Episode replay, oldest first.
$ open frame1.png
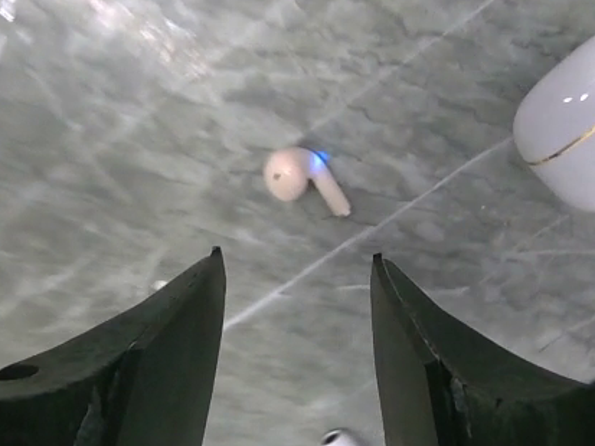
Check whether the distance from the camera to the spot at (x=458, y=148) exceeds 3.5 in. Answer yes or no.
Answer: Yes
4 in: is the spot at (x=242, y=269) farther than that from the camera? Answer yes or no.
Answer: Yes
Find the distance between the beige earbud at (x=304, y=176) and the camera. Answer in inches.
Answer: 7.1 in
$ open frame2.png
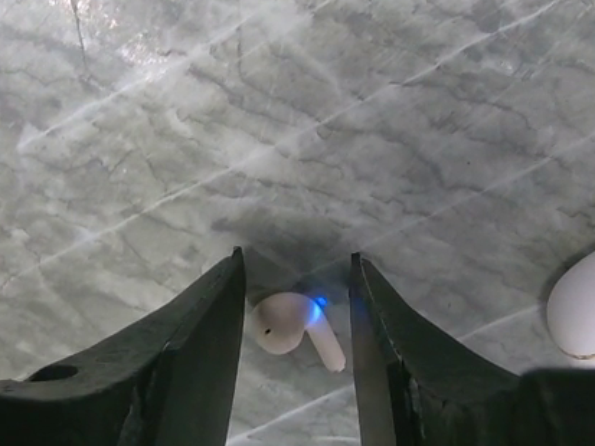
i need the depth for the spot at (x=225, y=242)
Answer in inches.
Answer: 5.9 in
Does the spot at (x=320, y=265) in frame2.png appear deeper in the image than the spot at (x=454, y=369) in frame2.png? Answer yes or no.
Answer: Yes
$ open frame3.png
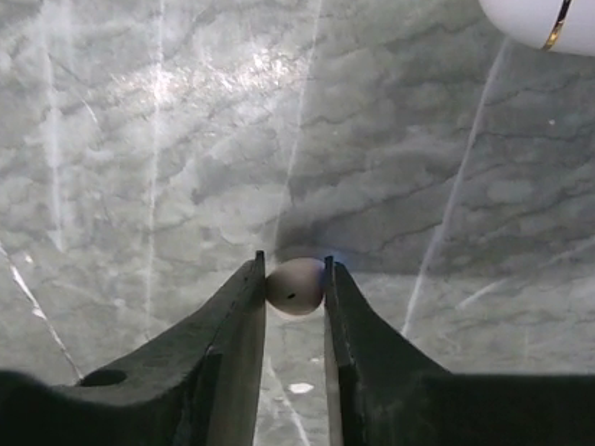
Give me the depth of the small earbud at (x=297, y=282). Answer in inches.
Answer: 5.8 in
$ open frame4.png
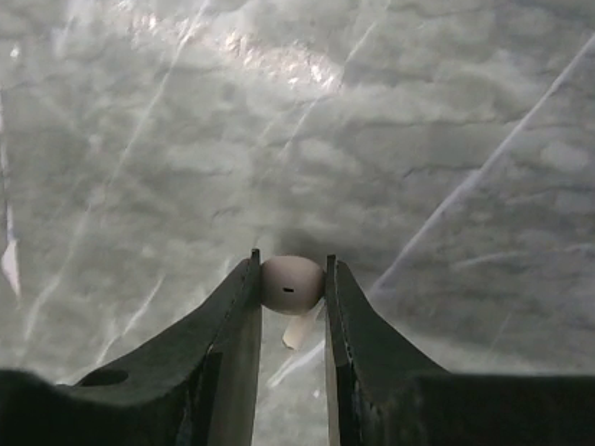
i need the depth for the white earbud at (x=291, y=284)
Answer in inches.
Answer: 4.8 in
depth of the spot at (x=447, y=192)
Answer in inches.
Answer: 5.4 in
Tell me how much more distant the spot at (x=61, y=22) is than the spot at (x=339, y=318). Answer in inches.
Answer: 1.8 in
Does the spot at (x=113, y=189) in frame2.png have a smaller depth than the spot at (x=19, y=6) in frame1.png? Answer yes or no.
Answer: Yes
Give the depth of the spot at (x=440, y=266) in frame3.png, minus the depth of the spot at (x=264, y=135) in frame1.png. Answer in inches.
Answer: -1.3 in
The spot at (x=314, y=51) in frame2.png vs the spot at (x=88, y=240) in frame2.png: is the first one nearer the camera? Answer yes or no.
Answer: Yes
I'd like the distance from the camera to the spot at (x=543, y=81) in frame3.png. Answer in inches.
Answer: 4.6 in
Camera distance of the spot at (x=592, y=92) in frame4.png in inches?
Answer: 4.6 in
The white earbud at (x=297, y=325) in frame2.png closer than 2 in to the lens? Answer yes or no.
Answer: No
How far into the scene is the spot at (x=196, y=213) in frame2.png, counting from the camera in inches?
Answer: 5.8 in
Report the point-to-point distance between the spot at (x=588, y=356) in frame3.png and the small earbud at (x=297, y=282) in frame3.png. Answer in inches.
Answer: 3.3 in
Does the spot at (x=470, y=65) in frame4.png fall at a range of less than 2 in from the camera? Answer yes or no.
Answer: No
